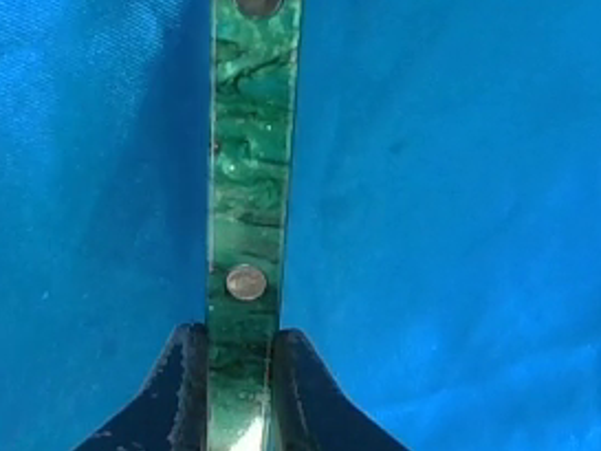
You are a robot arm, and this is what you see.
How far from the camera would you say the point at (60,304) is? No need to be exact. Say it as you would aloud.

Six inches

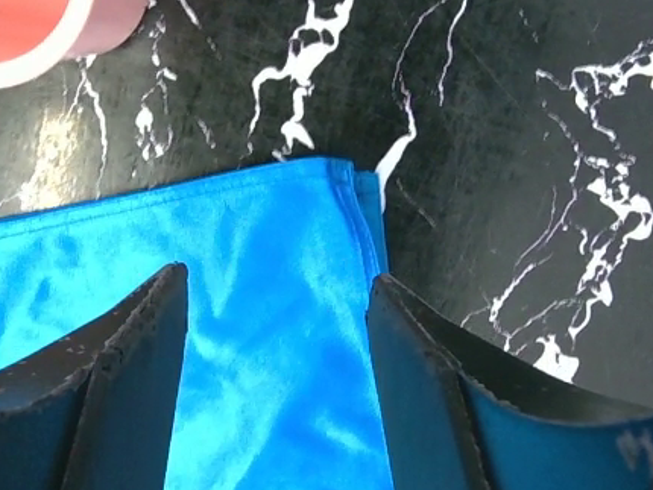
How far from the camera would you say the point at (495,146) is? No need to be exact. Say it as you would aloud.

Nine inches

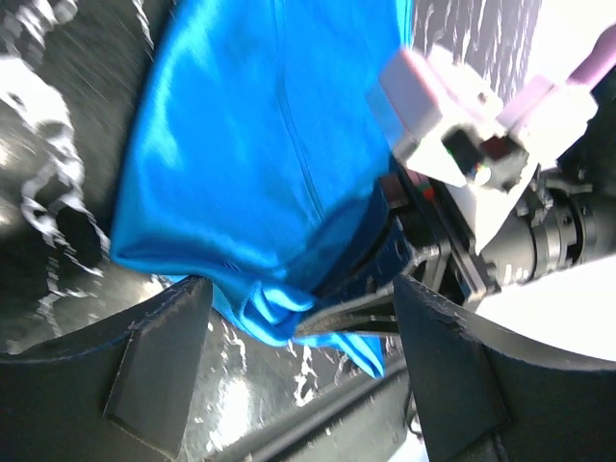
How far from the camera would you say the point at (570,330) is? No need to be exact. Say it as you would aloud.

Twenty-eight inches

